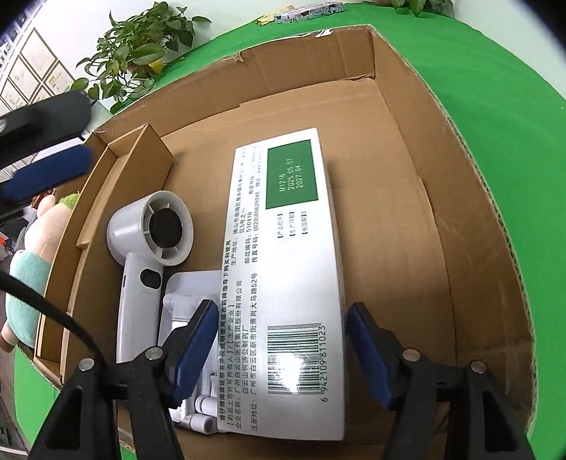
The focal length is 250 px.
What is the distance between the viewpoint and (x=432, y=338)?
105 mm

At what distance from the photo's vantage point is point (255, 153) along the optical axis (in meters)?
0.157

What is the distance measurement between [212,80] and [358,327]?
0.303 metres

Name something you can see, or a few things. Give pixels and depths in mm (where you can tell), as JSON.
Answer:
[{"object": "plush toy", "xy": [31, 266]}, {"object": "white plastic stand", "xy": [188, 302], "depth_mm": 132}, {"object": "white medicine box", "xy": [286, 282], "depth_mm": 111}, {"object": "cardboard divider", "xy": [131, 177], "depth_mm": 192}, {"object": "cardboard box", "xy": [461, 209], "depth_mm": 96}, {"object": "white handheld fan", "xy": [147, 250], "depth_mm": 140}]

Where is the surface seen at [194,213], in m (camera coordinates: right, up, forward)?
(-0.077, 0.015, 0.205)

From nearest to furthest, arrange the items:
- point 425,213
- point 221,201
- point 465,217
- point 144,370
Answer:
point 144,370
point 465,217
point 425,213
point 221,201

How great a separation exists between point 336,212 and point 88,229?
22.3 cm

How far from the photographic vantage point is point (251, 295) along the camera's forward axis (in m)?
0.113

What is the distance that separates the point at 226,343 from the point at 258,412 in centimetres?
3.7

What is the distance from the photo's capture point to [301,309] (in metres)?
0.103

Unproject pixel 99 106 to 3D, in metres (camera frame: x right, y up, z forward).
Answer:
(-0.464, 0.319, 0.441)

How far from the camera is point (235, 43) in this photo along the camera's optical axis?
52.9cm

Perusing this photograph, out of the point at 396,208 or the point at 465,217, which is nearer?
the point at 465,217

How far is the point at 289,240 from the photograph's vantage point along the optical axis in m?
0.120

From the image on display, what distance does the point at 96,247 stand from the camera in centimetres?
14.8

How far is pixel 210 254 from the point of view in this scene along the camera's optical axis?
177 millimetres

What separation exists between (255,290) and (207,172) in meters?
0.154

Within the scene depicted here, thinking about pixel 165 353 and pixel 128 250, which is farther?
pixel 128 250
